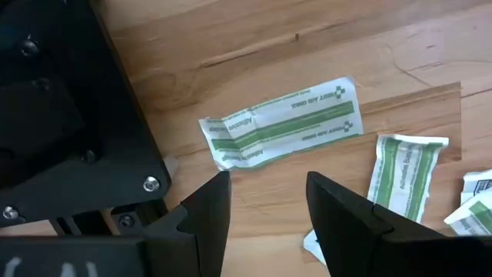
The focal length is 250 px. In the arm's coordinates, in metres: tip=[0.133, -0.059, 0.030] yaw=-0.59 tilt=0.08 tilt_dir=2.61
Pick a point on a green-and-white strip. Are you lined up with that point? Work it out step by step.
Green-and-white strip: pixel (280, 121)
Where the gripper would land: (270, 151)
Offset right in the picture ≈ 0.005 m
Offset up in the picture ≈ 0.018 m
Picture right, in the arm's axes = (cos(yaw), sin(yaw)) = (cos(-0.59), sin(-0.59)) = (0.831, -0.556)
Picture up, in the arm's axes = (-sin(yaw), cos(yaw)) = (0.556, 0.831)
Move = offset right * picture right + offset up * picture up = 0.005 * (0.831, -0.556) + 0.018 * (0.556, 0.831) = (0.014, 0.012) m
Target = tip + move = (0.133, -0.059) + (0.014, 0.012) = (0.147, -0.047) m
Distance to move = sqrt(0.014^2 + 0.012^2) = 0.018 m
Lined up (within 0.02 m)? 0.018 < 0.02, so yes
